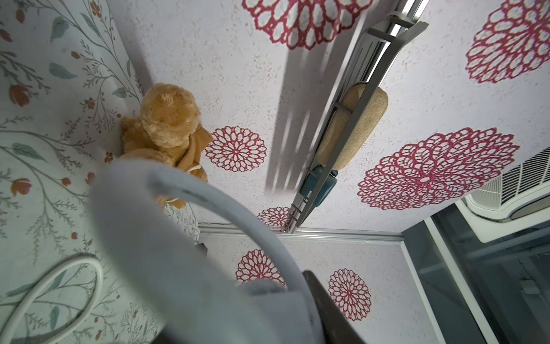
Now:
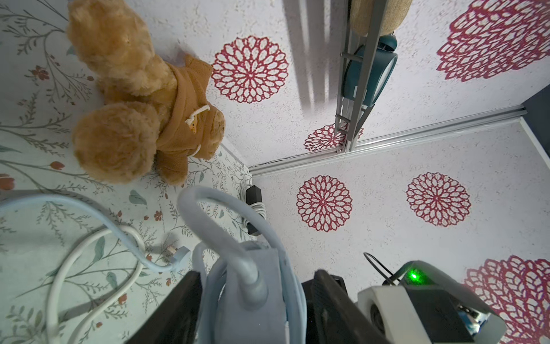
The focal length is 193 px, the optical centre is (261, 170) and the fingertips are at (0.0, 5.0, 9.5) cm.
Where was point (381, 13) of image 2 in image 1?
[334, 160]
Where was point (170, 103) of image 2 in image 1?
[177, 157]
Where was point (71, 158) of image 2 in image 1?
[79, 178]
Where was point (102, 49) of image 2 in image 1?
[170, 120]
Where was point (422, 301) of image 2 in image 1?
out of view
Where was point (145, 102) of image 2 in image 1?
[162, 152]
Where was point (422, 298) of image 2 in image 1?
out of view
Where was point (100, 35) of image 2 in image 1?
[174, 113]
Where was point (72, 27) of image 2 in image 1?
[155, 100]
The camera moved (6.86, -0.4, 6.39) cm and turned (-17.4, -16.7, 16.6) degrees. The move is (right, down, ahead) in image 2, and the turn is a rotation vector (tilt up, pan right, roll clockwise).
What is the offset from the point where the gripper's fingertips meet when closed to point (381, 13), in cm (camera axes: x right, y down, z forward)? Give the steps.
Match in image 1: (334, 160)
Lens distortion: small, but non-square pixels can throw off triangulation
Depth ≈ 20.6 cm
Right of the camera ≈ 12.9 cm
Down from the camera ≈ -15.8 cm
From the fingertips = (right, down, depth) - fingertips = (12.9, -15.8, 20.6) - (0.0, 5.0, 9.5) = (12.9, -20.8, 11.1) cm
Between the fingers? no
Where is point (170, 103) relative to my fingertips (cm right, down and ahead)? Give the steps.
Match in image 1: (177, 157)
Lens distortion: small
Corrected for the turn = (177, 157) rotated by (17.4, 16.7, -16.6) degrees = (227, 116)
Parallax in x = 227 - 170 = 57 px
Pixels from centre = 227 - 261 = -34 px
Depth = (focal length * move right - pixels from centre * move ahead) / parallax = (193 * 6.86 - (-34) * 6.39) / 57 = (1323.98 - (-217.26)) / 57 = 1541.24 / 57 = 27.0 cm
Right of the camera ≈ -12.7 cm
Down from the camera ≈ -8.8 cm
From the fingertips = (right, down, depth) - fingertips = (-12.7, -8.8, 27.0) - (0.0, 5.0, 9.5) = (-12.7, -13.8, 17.5) cm
Between the fingers? no
